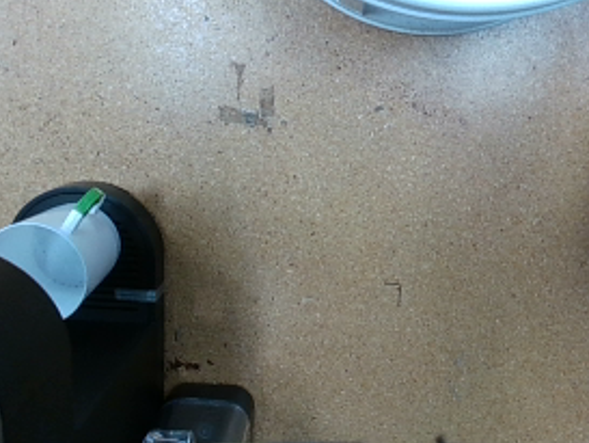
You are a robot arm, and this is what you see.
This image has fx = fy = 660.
**Question:** i need the depth for the surface at 137,126
Tell me briefly.
**Answer:** Around 53.8 cm.

**Question:** how far the surface at 137,126 from the surface at 208,61
Tell me briefly.
**Answer:** About 7.8 cm.

**Question:** Looking at this photo, what's the depth of the surface at 406,418? Tell me briefly.
**Answer:** Around 58.1 cm.

